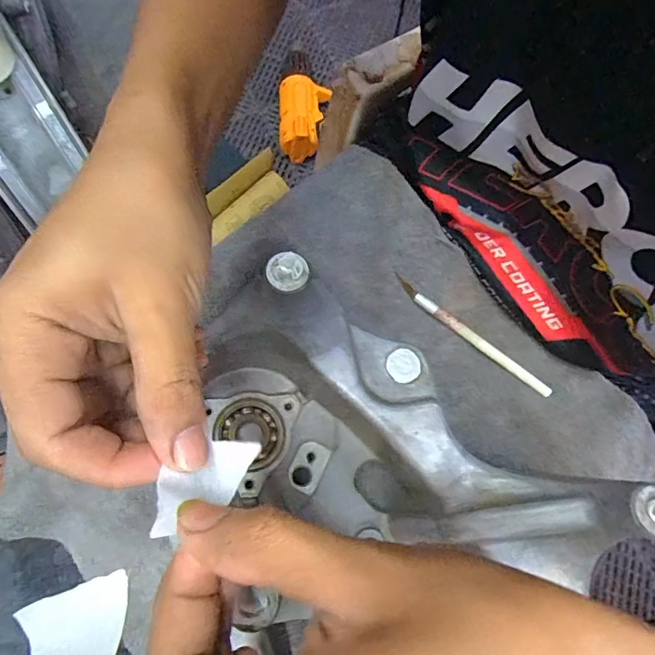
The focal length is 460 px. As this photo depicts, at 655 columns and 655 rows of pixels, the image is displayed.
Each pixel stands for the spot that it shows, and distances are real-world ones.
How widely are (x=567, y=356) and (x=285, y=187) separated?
599 millimetres

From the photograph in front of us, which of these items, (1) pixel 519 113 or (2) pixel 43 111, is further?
(2) pixel 43 111

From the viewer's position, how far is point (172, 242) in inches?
6.09

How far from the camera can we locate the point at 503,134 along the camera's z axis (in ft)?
0.929

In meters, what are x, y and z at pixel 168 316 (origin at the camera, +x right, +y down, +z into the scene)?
(-0.054, -0.004, 0.152)

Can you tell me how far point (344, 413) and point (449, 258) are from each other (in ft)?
0.463

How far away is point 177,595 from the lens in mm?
138

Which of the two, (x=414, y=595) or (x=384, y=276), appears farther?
(x=384, y=276)

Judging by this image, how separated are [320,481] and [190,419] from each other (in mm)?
164

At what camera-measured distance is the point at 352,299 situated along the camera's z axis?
1.128 feet

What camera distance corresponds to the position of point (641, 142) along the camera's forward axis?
234 mm

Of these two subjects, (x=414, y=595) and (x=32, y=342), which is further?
(x=32, y=342)

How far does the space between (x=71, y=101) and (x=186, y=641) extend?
0.723m

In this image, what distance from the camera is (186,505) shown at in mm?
145

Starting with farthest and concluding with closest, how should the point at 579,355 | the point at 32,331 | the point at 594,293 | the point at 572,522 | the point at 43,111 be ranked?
the point at 43,111 → the point at 579,355 → the point at 594,293 → the point at 572,522 → the point at 32,331

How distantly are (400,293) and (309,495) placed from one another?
16.1 cm

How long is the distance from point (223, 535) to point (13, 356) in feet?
0.271

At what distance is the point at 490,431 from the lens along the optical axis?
0.328 metres

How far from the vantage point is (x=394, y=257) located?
354 millimetres

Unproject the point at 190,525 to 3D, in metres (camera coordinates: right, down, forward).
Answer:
(-0.042, 0.061, 0.139)

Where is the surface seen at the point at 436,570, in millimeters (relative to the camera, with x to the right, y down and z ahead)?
(28, 62, 119)

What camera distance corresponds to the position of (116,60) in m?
0.976

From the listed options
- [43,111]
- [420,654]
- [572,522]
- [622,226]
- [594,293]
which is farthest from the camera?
[43,111]
